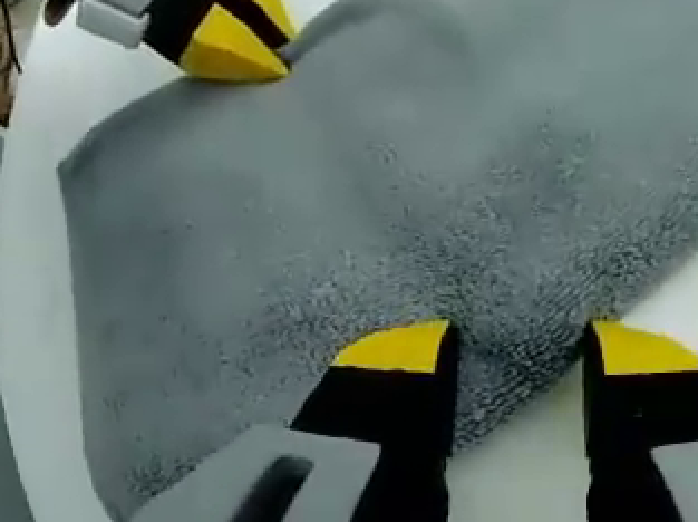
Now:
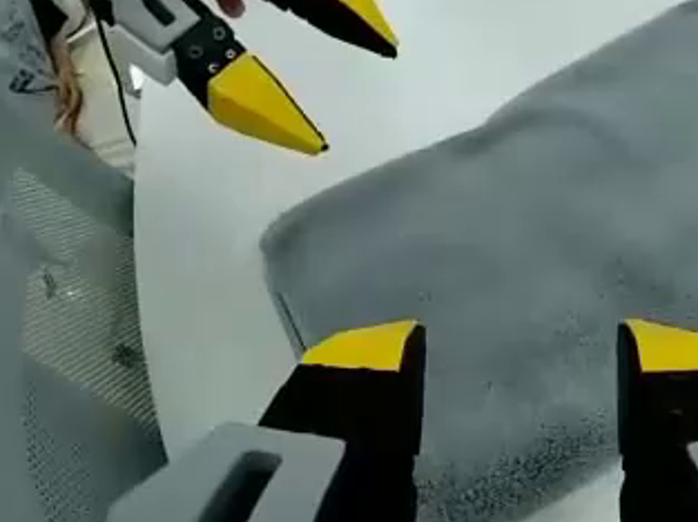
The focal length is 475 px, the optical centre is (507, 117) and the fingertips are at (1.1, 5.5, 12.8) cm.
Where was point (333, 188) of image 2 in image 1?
[142, 99]
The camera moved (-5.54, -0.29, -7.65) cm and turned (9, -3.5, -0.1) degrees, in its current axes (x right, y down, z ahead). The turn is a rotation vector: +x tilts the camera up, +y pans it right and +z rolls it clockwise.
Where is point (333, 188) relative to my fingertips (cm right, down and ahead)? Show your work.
Match in image 1: (142, 99)
Lens distortion: too large to triangulate
Depth by eye ≈ 24.4 cm
Right of the camera ≈ -9.5 cm
Down from the camera ≈ 3.9 cm
Offset = (right, down, depth) - fingertips = (-9.5, 3.9, 24.4) - (1.1, 5.5, 12.8) = (-10.6, -1.6, 11.6) cm
Would the fingertips close on that exact spot? no
